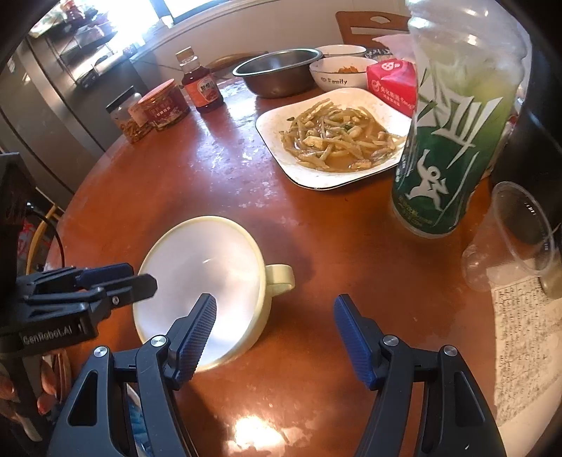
Q: Let me know the depth of the spot at <137, 145>. Use centimetres.
A: 42.3
Q: Say whether the spot at <181, 225> sits closer to the lens than the spot at <127, 313> does.
A: yes
Q: Need depth of the spot at <291, 293> from the camera. Use centimetres.
A: 16.4
Q: From this vantage point, how far off is the spot at <408, 327> in centimetres?
A: 12.7
Q: Find the distance between the spot at <261, 220> and the camera. Use centimetres.
A: 20.5
Q: I want to know how far the spot at <239, 172> is from the camera. Use centimetres.
A: 24.9
